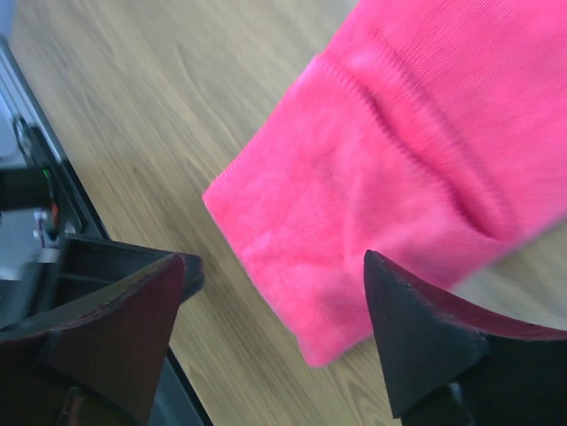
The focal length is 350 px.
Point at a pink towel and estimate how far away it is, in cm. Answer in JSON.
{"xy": [414, 146], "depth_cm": 18.7}
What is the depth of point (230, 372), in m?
0.323
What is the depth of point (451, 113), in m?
0.173
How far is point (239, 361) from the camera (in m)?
0.312
